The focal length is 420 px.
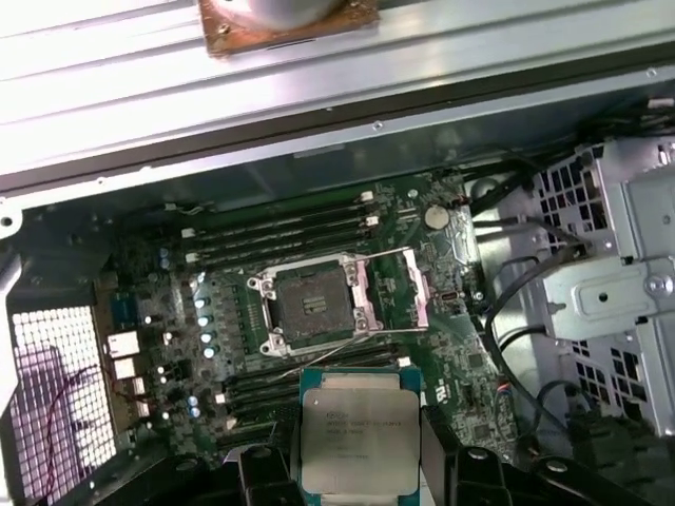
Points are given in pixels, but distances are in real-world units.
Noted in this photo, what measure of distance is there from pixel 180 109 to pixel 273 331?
0.712 feet

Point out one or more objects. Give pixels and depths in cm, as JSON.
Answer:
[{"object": "socket", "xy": [313, 306], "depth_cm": 34.6}, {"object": "cpu", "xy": [358, 439], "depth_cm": 15.1}]

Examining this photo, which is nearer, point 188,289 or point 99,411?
point 99,411

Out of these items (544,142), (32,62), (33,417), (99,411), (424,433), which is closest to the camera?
(424,433)

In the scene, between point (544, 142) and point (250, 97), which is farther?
point (250, 97)

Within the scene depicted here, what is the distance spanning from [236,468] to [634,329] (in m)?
0.273

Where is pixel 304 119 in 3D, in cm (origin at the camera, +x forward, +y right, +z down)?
(20.1, -1.5, -6.6)

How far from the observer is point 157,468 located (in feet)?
0.332

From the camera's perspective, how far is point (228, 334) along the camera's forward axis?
1.132 ft

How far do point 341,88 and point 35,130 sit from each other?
0.281m

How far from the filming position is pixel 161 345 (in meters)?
0.346

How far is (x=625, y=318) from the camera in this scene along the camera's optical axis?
26.6 centimetres

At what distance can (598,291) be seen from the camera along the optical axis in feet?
0.874

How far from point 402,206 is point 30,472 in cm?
29.7

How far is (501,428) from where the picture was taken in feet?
1.126

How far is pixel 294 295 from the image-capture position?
345 millimetres

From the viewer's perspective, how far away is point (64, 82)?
378 mm

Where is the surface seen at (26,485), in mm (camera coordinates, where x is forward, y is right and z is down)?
(209, -156, 115)
